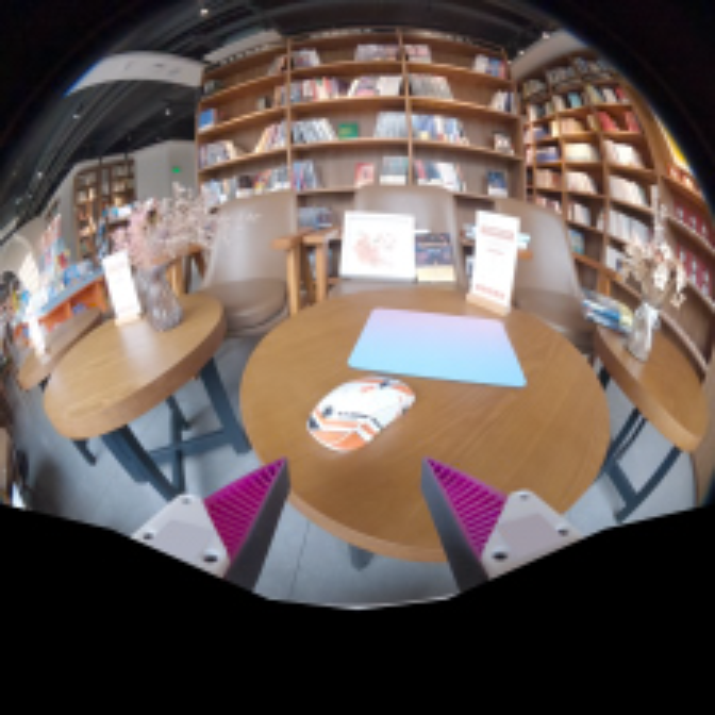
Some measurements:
Depth comparison of the spot at x=349, y=161 and the spot at x=212, y=429: the farther is the spot at x=349, y=161.
In this image, the depth of the spot at x=474, y=550 is roughly 6.8 centimetres.
Of the spot at x=435, y=413 and the spot at x=336, y=266, the one nearer the lens is the spot at x=435, y=413.
The Euclidean distance from the spot at x=336, y=266 to the spot at x=474, y=550 measures 197.4 centimetres.
